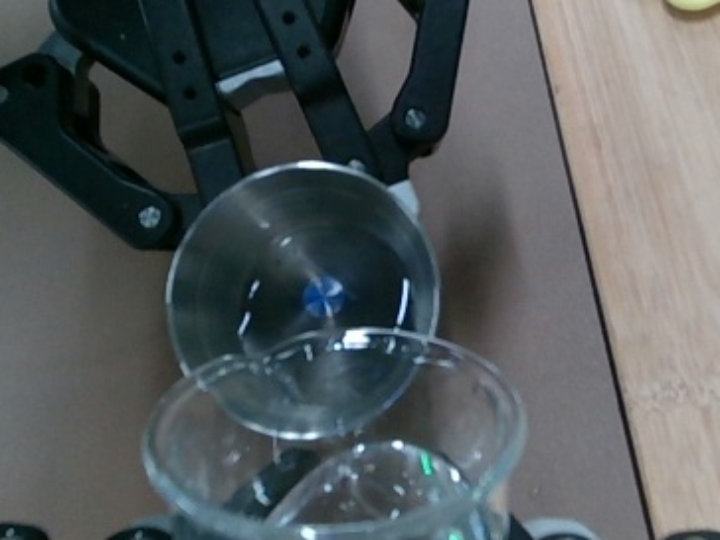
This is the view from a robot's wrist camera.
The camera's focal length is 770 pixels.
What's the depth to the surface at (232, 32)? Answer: That's 17.8cm.
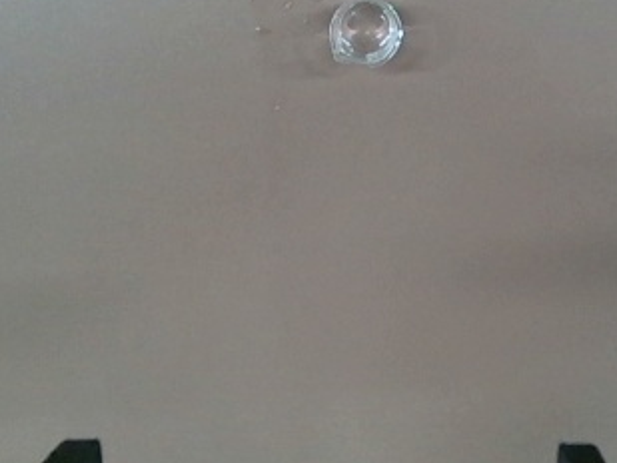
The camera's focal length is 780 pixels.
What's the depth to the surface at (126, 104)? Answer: That's 60.1cm.
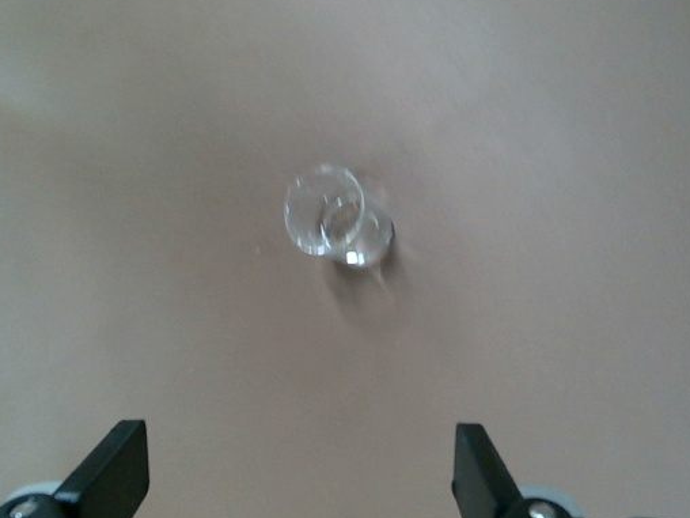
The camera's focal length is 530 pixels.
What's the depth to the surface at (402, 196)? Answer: That's 32.9cm.
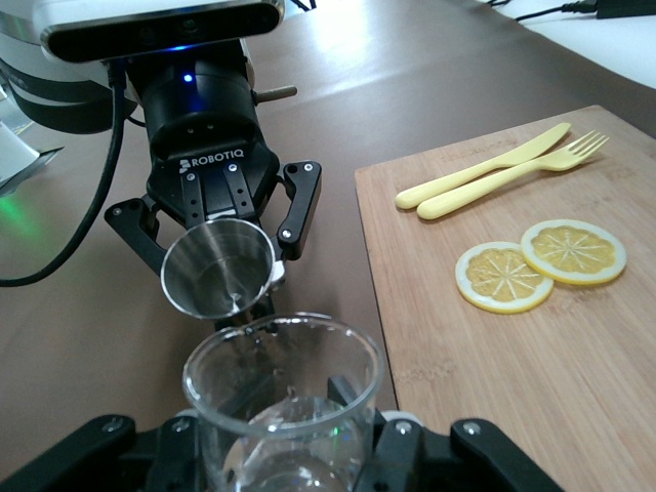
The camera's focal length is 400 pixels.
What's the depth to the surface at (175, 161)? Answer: That's 23.2cm.
